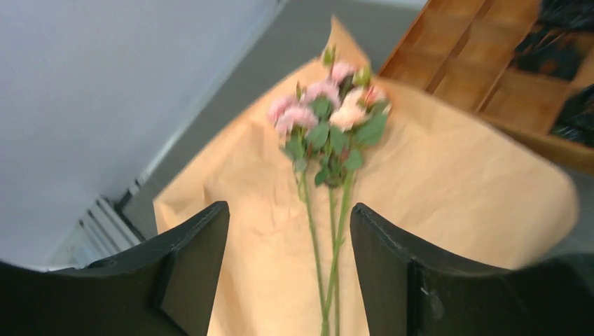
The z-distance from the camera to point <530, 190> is 34.2 cm.
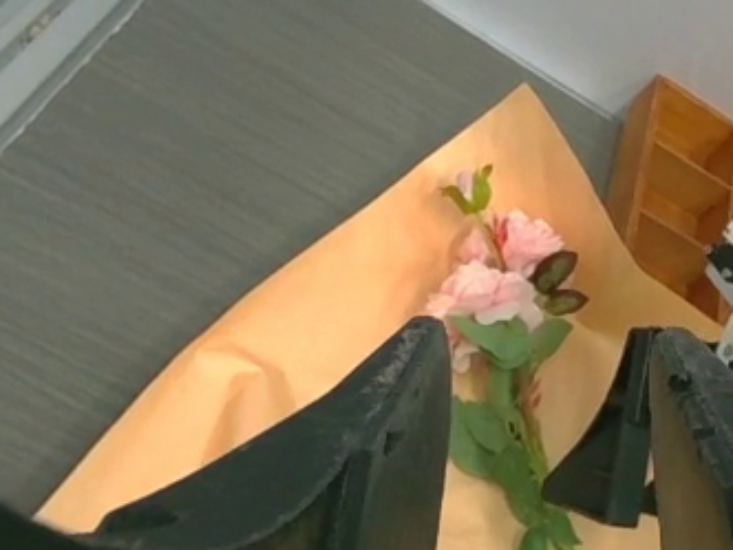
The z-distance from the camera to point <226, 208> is 60.8 cm.
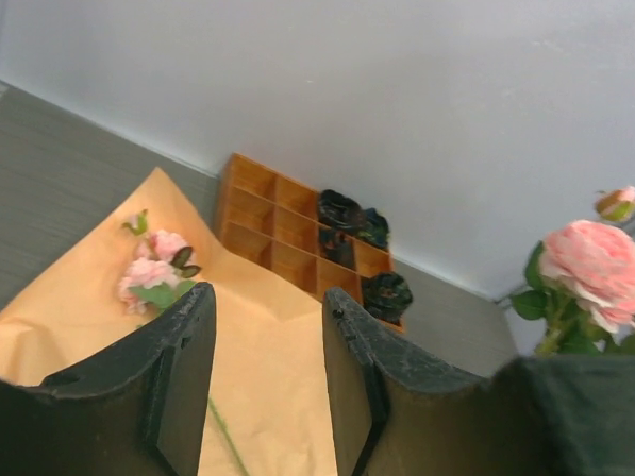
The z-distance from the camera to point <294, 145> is 80.7 cm.
